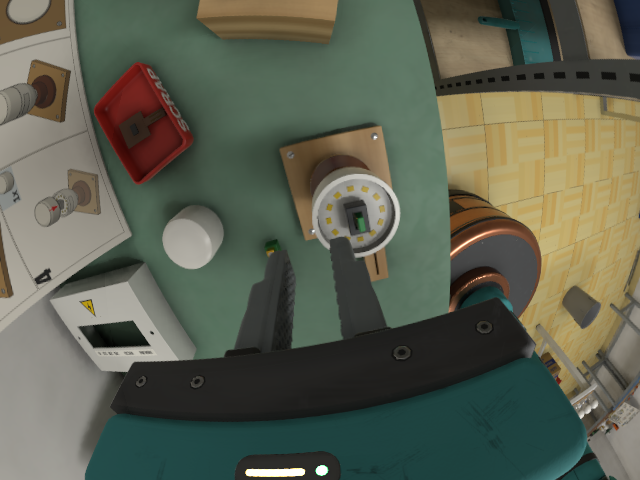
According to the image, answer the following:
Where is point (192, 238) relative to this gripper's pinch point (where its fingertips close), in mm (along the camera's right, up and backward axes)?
(-119, 12, -94)

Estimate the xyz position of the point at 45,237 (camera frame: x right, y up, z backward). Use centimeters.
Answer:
(-29.2, 0.3, -18.9)

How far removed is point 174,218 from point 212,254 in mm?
53

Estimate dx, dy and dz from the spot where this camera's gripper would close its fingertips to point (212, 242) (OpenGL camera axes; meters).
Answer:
(-0.101, 0.008, -0.104)

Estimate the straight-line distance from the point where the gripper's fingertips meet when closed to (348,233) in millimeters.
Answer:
51

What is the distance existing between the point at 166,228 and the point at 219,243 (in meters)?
0.059

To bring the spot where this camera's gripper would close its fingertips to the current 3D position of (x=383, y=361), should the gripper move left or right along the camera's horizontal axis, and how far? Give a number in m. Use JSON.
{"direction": "right", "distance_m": 0.018}

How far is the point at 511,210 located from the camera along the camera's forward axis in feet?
3.866

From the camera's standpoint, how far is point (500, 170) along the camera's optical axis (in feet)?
3.575

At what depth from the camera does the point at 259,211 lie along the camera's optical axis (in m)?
0.288

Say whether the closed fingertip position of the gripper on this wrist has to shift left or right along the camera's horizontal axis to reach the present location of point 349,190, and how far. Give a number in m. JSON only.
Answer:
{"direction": "right", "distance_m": 0.024}

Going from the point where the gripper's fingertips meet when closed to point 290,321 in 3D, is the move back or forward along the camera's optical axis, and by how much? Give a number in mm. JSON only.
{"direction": "back", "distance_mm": 37}

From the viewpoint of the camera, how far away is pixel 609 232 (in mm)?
1272

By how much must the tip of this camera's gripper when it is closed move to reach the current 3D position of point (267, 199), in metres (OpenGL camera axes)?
(-0.050, 0.053, -0.130)

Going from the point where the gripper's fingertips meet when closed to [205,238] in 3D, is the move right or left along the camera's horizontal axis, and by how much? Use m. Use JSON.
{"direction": "left", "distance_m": 0.106}

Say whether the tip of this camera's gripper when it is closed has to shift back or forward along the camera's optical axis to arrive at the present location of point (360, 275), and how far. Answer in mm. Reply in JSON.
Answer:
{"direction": "back", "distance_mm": 44}

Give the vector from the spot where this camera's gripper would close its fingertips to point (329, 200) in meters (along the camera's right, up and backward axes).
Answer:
(0.011, 0.037, -0.032)

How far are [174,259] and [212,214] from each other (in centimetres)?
6.2

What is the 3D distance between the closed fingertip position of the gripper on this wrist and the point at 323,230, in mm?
45

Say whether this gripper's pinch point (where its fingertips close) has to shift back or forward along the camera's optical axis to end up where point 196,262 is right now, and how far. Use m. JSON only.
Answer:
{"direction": "forward", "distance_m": 0.106}
